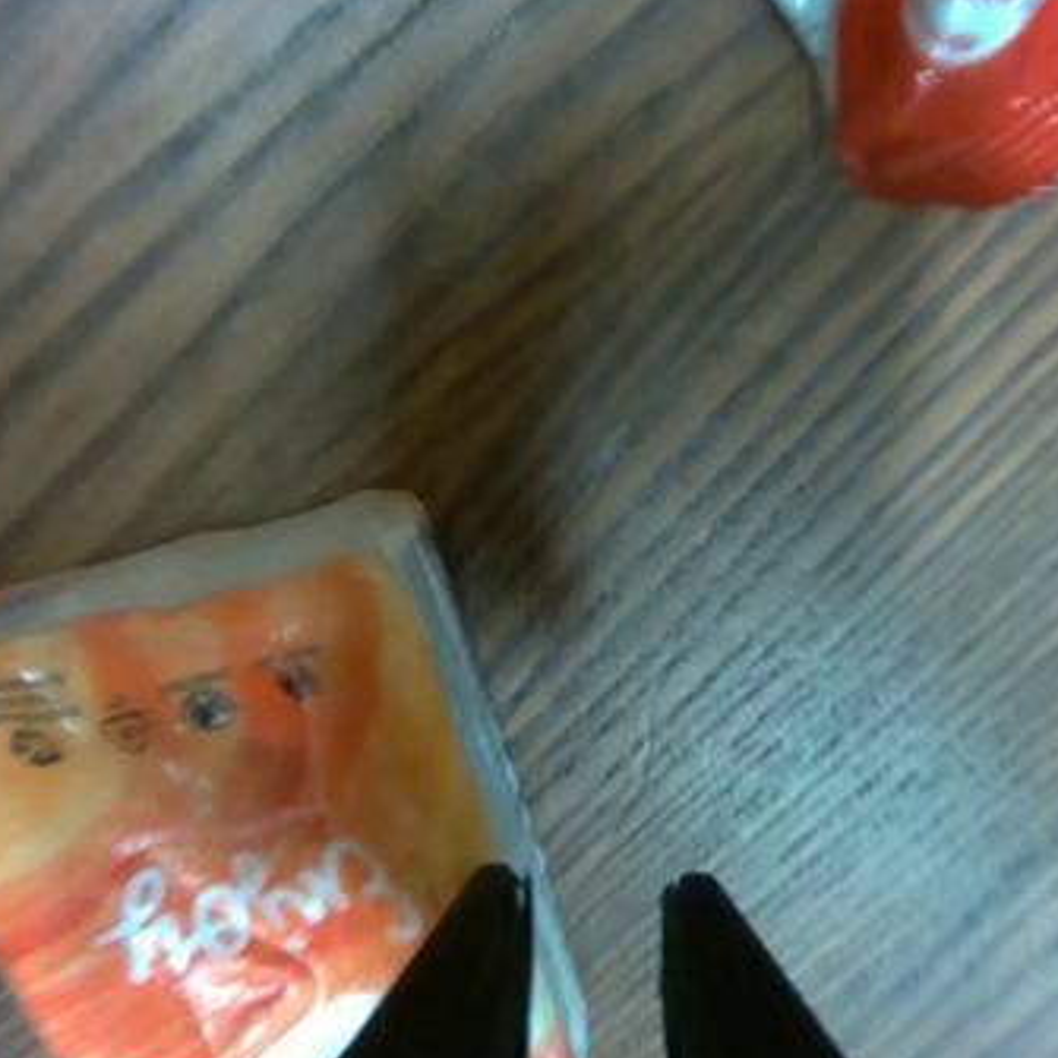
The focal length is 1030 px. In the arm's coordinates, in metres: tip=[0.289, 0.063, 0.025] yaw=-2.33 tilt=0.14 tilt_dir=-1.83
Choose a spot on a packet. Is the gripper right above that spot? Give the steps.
Packet: pixel (184, 743)
Spot straight below the gripper: (576, 746)
Gap right in the image ~ -0.043 m
Gap up in the image ~ 0.007 m
Image right, in the arm's axes = (cos(yaw), sin(yaw)) = (cos(-2.33), sin(-2.33)) = (-0.688, -0.725)
Image up, in the arm's axes = (-sin(yaw), cos(yaw)) = (0.725, -0.688)
Move = gap right * image right + gap up * image up = -0.043 * (-0.688, -0.725) + 0.007 * (0.725, -0.688) = (0.035, 0.026) m
Goal = tip + move = (0.289, 0.063) + (0.035, 0.026) = (0.324, 0.089) m
Length of the move = sqrt(0.035**2 + 0.026**2) = 0.044 m
Lined up (within 0.02 m)? 0.044 >= 0.02, so no
